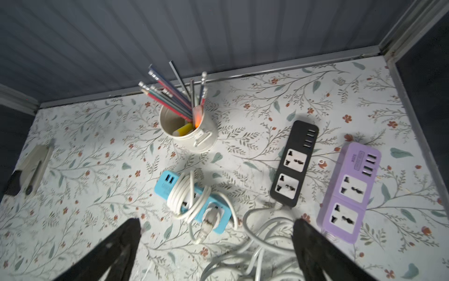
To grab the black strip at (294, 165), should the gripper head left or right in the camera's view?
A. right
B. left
A

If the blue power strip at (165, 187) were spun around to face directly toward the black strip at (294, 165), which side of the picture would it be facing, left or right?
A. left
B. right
B

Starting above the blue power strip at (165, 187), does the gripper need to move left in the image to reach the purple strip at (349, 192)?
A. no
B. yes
A

